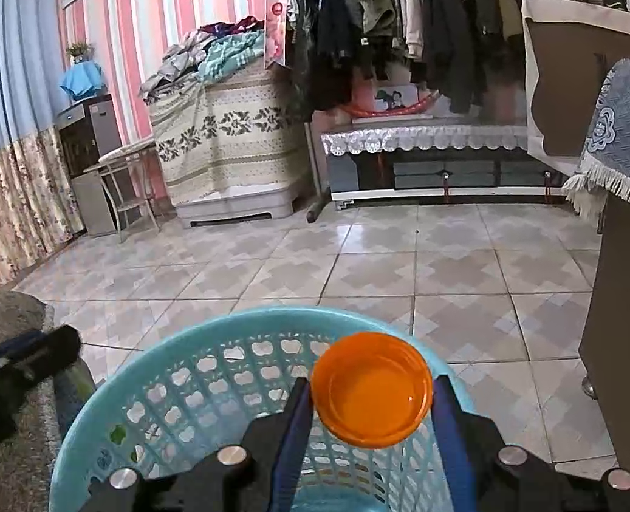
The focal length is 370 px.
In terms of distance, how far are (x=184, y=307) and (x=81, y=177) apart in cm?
185.0

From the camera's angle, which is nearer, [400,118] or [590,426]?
[590,426]

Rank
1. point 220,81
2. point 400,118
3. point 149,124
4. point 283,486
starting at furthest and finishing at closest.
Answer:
point 149,124, point 400,118, point 220,81, point 283,486

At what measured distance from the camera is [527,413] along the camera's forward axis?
66.1cm

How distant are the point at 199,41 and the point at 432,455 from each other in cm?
223.9

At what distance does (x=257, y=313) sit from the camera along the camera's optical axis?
274mm

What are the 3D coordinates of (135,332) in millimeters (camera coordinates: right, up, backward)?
(-680, -267, -1266)

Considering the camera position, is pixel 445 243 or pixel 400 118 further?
pixel 400 118

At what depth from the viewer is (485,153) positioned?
1667 millimetres

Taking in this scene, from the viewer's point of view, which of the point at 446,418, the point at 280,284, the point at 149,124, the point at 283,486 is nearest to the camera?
the point at 283,486

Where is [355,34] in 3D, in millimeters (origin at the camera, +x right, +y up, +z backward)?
(146, 1020, -1497)

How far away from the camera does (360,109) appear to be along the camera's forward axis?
203.2cm

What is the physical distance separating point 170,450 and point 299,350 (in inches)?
5.46

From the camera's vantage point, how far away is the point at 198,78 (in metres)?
1.709

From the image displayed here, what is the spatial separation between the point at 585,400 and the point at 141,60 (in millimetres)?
3032

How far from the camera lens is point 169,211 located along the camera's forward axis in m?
2.536

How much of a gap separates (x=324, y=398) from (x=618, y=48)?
179.9 centimetres

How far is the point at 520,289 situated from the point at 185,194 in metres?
1.783

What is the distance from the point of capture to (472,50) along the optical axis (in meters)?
1.325

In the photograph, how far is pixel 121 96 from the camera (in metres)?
2.396

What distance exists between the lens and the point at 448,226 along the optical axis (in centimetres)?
157.5

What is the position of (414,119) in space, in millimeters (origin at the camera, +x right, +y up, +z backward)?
(501, 724, -1831)

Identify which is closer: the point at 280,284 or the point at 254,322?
the point at 254,322
